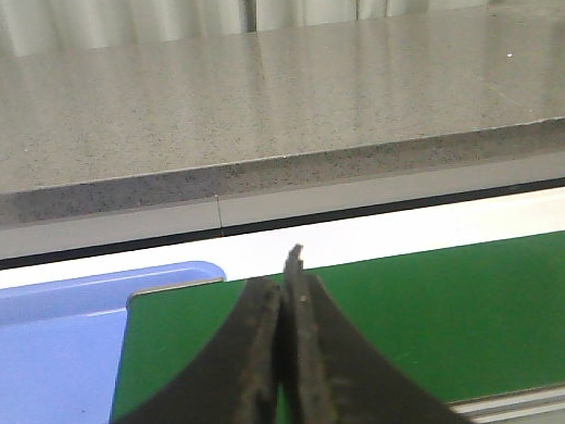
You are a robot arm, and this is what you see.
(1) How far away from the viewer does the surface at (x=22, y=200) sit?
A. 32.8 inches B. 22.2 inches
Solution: B
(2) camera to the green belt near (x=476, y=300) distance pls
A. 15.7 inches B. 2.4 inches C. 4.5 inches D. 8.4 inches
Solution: A
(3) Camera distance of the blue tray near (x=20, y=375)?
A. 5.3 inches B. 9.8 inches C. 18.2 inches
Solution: C
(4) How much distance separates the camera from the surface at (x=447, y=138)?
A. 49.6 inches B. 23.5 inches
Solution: B
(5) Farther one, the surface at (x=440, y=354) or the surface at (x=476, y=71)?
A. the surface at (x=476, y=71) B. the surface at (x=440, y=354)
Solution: A
